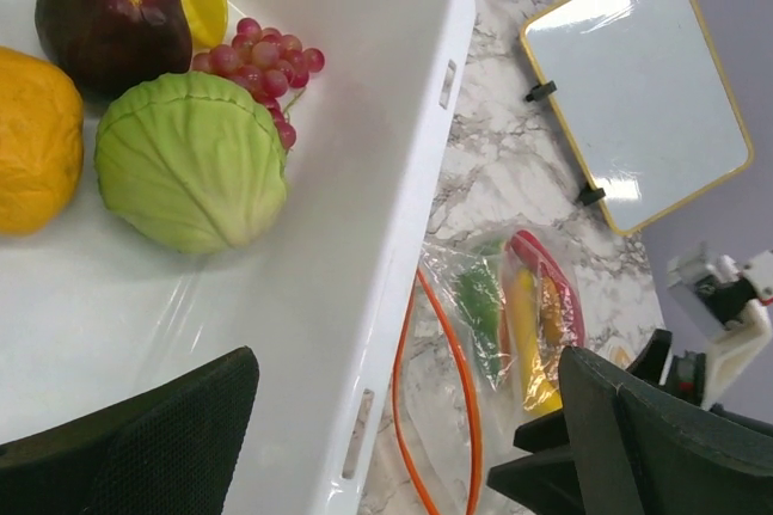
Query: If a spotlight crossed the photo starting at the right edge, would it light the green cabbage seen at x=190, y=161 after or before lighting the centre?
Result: After
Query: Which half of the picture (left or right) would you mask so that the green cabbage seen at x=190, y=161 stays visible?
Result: Right
